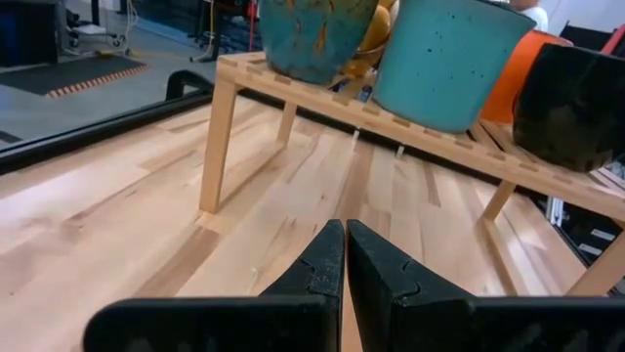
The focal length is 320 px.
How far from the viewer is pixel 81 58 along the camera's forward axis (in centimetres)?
345.4

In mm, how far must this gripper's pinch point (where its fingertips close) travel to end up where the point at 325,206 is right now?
342

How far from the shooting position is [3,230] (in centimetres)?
26.8

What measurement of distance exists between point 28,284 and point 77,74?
3.644 m

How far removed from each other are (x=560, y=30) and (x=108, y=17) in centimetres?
650.7

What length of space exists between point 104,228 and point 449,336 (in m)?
0.341

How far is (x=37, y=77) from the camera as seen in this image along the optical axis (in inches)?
106.77

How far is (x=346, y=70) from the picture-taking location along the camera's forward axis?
35.0 centimetres

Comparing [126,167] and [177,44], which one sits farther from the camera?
[177,44]

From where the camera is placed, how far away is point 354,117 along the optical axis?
276 mm

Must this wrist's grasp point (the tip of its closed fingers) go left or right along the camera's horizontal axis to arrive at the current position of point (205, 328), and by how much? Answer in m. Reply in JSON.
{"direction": "left", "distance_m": 0.023}

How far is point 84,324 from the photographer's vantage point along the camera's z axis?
8.68 inches

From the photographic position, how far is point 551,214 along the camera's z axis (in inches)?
25.18

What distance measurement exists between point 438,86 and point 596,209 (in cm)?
17.4

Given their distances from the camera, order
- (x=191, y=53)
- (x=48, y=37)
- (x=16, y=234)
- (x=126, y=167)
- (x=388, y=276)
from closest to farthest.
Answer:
(x=388, y=276) → (x=16, y=234) → (x=126, y=167) → (x=48, y=37) → (x=191, y=53)

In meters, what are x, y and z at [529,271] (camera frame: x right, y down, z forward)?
(0.309, 0.133, 0.451)

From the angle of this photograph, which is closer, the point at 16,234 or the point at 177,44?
the point at 16,234

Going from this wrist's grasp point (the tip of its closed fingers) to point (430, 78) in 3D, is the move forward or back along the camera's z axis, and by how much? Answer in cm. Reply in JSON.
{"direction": "forward", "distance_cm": 14.7}

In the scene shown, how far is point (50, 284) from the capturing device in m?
0.238

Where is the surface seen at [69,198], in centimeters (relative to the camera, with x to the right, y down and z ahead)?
(-25.1, 2.1, 32.0)

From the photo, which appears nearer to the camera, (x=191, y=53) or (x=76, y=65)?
(x=76, y=65)

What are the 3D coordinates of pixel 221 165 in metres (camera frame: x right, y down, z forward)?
(-0.100, -0.014, 0.335)

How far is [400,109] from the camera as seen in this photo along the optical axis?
0.906 ft

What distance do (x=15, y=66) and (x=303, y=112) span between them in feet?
11.231

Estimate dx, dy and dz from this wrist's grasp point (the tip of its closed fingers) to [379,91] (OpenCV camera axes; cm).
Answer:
(4.9, -9.9, 18.0)

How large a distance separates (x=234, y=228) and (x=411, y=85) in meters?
0.236

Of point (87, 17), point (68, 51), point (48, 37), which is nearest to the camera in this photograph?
point (48, 37)
